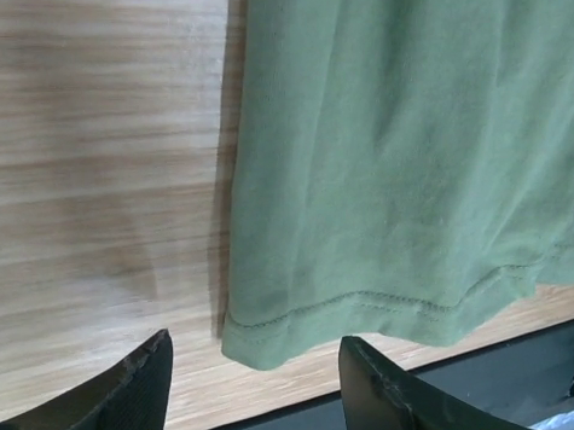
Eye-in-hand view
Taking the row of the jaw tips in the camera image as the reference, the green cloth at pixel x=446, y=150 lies above it.
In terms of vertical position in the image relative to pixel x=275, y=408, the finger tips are further up.
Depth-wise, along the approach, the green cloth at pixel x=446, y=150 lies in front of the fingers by 0.049 metres.
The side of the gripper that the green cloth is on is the right.
